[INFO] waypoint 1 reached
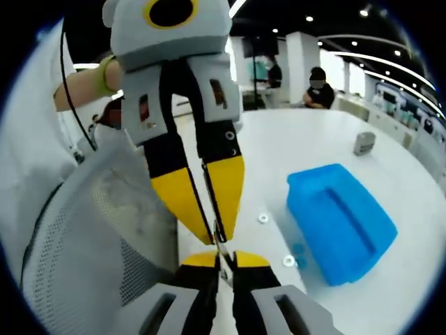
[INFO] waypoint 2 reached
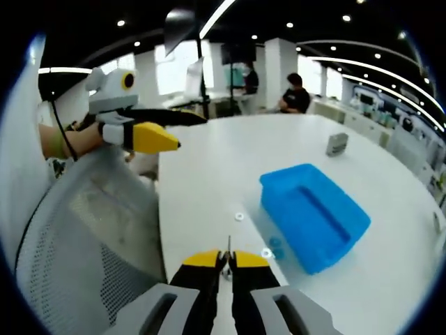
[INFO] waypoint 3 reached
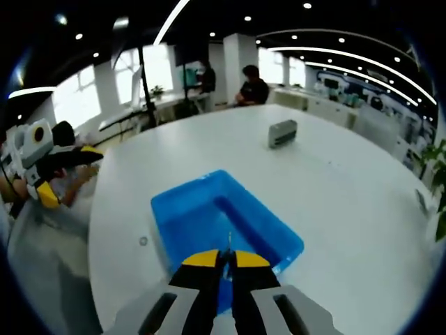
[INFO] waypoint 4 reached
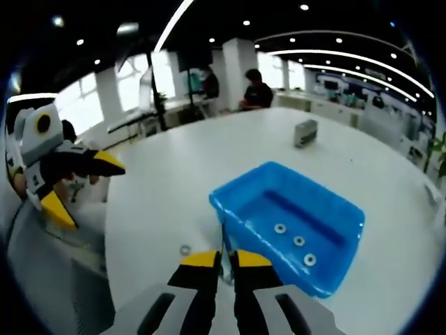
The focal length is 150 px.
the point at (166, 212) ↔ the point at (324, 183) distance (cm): 30.5
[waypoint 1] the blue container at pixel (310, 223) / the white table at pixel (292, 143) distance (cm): 29.7
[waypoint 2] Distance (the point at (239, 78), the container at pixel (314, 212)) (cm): 184.4
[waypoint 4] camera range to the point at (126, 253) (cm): 15.7
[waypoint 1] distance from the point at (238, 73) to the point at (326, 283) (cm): 444.3
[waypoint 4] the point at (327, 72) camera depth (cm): 362.1
